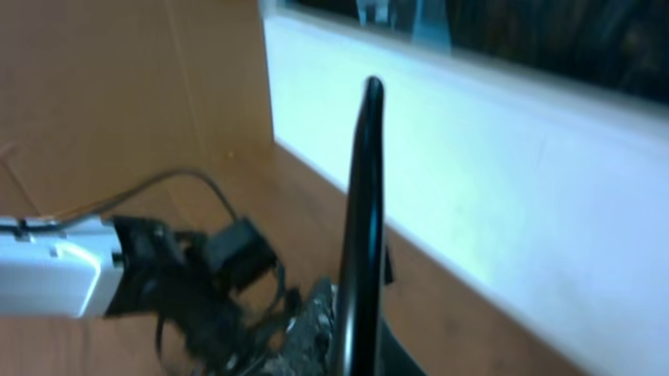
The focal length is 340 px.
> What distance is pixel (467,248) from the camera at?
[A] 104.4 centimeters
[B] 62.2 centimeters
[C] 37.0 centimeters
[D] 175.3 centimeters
B
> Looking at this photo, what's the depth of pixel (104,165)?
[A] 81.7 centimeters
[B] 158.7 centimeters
A
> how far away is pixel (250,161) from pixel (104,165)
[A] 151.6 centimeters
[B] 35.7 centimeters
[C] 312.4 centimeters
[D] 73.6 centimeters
B
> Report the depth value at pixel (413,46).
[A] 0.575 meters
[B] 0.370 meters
A
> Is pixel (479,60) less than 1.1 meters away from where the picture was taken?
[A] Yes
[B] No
A
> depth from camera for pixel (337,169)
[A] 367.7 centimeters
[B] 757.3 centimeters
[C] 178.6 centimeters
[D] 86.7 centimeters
D
